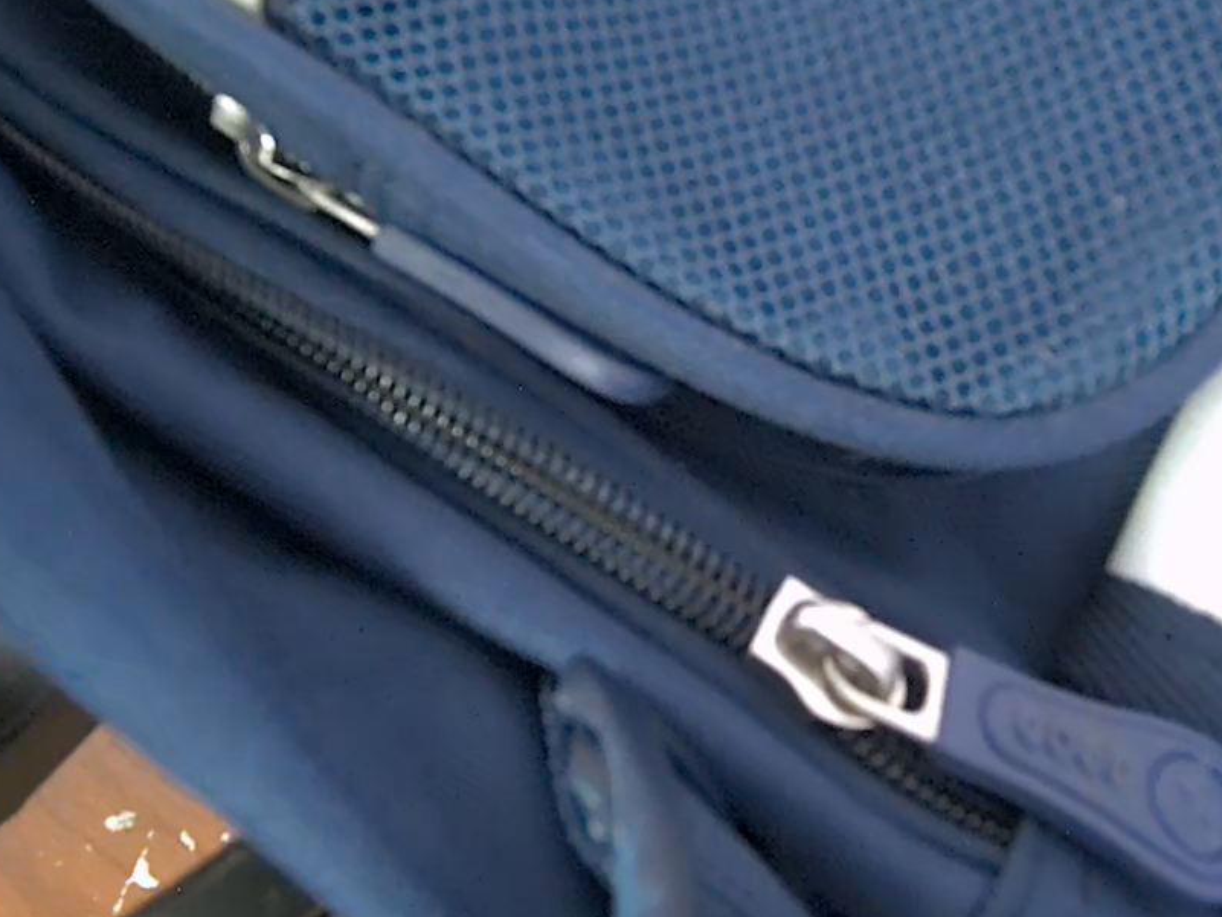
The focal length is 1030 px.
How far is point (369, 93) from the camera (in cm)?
9.3
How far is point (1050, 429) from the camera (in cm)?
10.1
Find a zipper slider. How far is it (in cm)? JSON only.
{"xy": [1141, 785], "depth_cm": 9.8}
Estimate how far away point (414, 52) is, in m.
0.09
